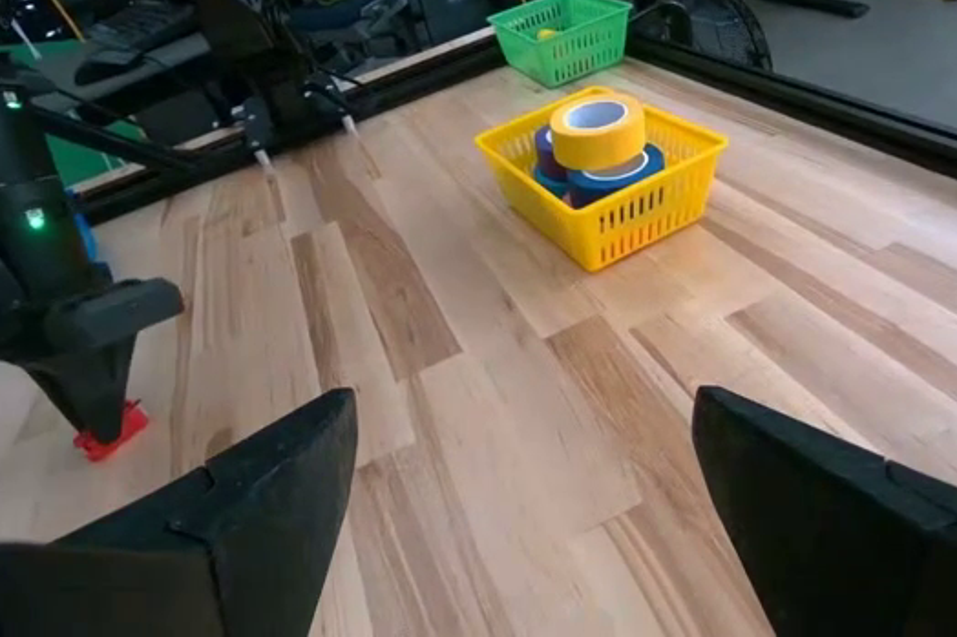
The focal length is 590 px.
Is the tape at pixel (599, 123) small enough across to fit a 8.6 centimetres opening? yes
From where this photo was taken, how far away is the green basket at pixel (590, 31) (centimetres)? 60.9 centimetres
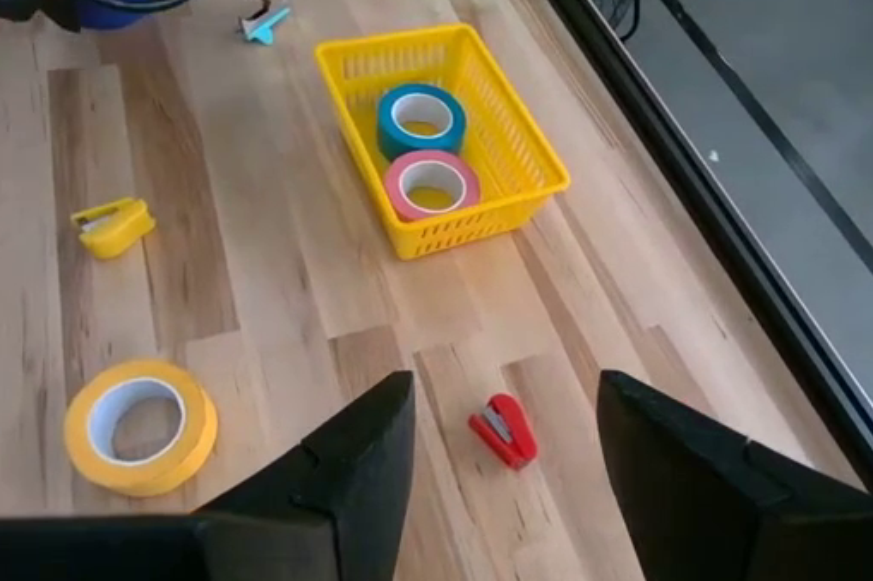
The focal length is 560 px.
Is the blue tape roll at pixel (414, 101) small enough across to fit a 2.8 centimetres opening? no
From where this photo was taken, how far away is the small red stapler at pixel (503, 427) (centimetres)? 29.6 centimetres
